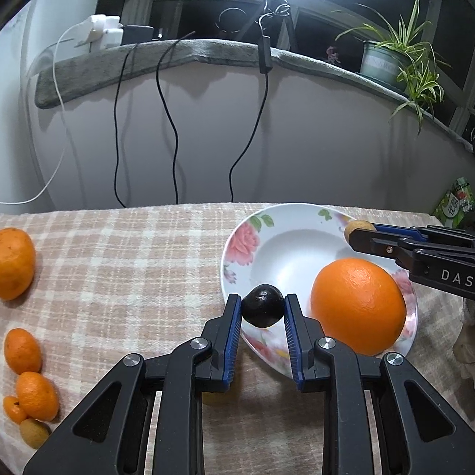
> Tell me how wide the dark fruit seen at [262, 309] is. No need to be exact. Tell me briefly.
I'd estimate 0.02m.
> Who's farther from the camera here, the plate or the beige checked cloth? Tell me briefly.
The plate is the more distant one.
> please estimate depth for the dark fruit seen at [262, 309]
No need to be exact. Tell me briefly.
The dark fruit seen at [262, 309] sits about 0.11m away.
